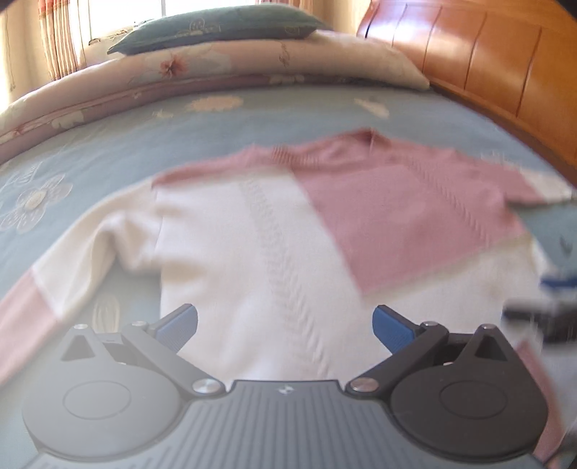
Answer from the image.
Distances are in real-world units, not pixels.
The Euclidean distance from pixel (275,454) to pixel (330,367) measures 134 mm.
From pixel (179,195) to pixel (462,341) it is 298 mm.
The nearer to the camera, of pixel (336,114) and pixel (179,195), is pixel (179,195).
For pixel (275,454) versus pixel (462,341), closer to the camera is pixel (275,454).
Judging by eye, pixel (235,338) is 176 mm from the camera.
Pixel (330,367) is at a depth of 162 mm.
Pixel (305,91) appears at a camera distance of 685 mm.
